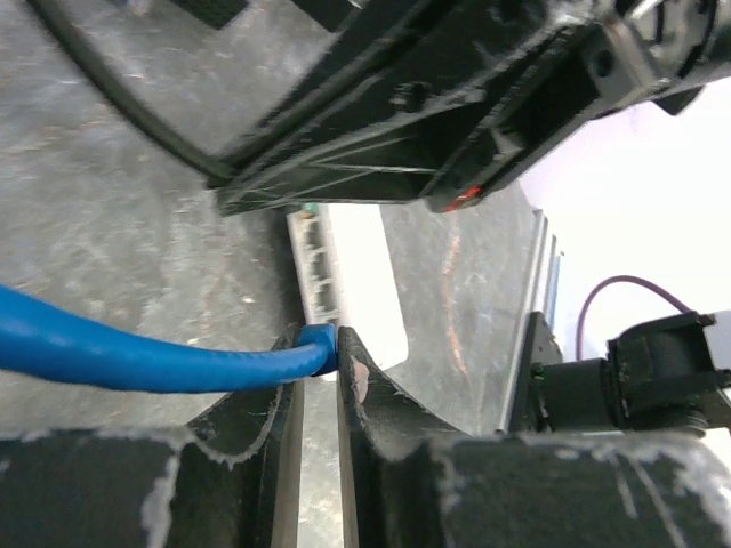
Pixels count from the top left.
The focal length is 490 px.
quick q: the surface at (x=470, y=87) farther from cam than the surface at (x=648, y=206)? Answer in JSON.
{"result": false}
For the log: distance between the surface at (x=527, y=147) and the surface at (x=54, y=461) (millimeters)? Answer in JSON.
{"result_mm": 155}
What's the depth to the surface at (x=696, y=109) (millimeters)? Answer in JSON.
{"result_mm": 572}
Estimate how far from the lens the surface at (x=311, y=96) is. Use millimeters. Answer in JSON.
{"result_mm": 151}
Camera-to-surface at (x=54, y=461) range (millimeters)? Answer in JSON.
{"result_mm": 31}
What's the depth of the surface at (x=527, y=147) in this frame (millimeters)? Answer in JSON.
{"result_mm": 158}
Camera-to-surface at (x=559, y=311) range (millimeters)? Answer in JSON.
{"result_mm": 619}
